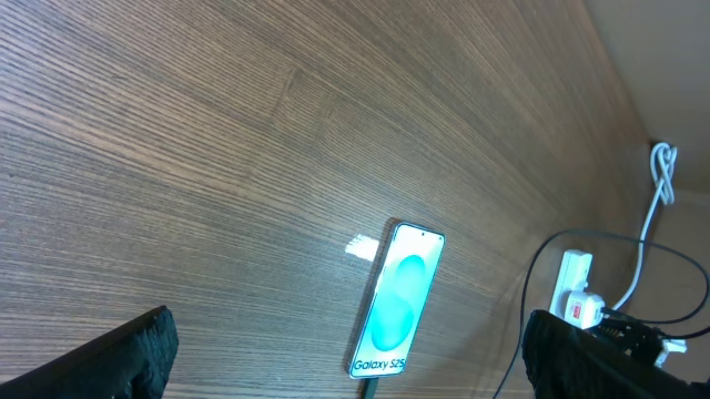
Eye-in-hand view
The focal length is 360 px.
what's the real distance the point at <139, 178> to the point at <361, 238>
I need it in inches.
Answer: 6.6 inches
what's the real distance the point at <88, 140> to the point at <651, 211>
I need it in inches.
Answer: 37.6 inches
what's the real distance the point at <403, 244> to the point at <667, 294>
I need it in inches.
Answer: 31.9 inches
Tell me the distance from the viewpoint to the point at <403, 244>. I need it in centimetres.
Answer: 32.3 centimetres
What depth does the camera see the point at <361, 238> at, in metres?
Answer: 0.302 metres
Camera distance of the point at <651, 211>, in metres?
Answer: 0.752 metres
